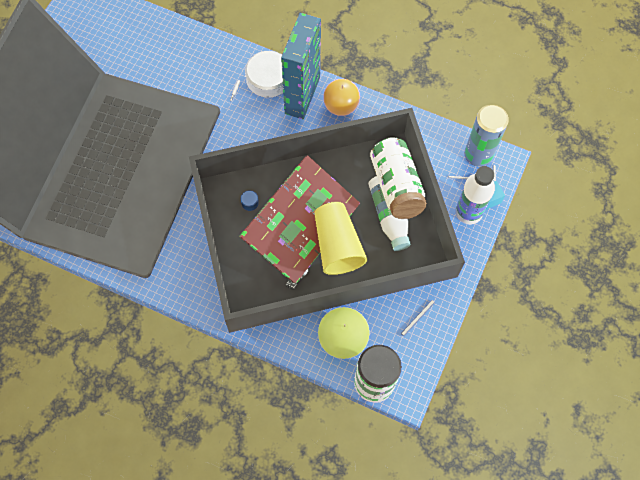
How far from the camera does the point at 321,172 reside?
138.3cm

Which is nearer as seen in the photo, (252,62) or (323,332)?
(323,332)

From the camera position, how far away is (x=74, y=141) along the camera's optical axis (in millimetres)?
1490

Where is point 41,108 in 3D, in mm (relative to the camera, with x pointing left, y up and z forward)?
(482, 228, 1424)

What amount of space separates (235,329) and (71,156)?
0.443 m

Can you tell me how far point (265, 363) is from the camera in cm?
215.0

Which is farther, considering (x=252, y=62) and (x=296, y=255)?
(x=252, y=62)

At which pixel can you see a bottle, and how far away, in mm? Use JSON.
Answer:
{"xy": [475, 195], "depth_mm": 1348}

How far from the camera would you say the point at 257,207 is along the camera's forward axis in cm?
145.4

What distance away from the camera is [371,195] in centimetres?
146.4

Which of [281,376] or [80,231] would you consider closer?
[80,231]

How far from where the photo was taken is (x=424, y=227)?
1.442 metres

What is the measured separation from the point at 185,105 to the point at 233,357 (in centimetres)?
84.5

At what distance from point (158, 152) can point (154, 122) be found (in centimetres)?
6.2

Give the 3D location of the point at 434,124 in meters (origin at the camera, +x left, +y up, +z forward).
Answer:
(-0.212, 0.214, 1.522)

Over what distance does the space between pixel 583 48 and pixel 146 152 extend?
1.588 meters

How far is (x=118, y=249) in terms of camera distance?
1.413m

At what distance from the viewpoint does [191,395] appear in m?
2.117
